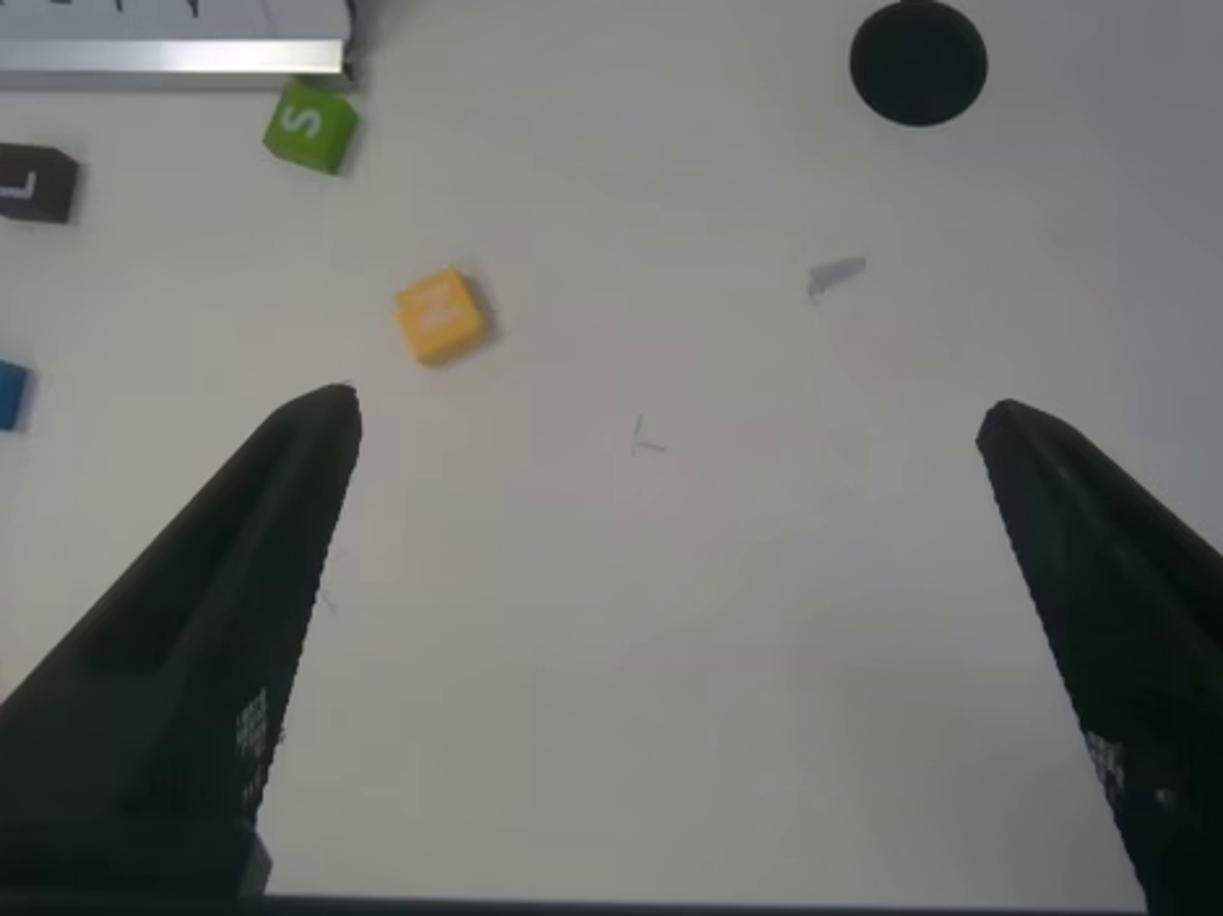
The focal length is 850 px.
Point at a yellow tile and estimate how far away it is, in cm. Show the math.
Position in the image: (438, 313)
Endpoints: (421, 281), (457, 353)
Size in pixels = √((457 - 421)² + (353 - 281)²) = 80 px
Physical size ≈ 3.4 cm
Depth = focal length · physical size / size in pixels = 850 · 3.4 / 80 = 36.1 cm
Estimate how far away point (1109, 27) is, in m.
0.364
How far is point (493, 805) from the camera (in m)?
0.339
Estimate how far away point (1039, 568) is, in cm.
10.3
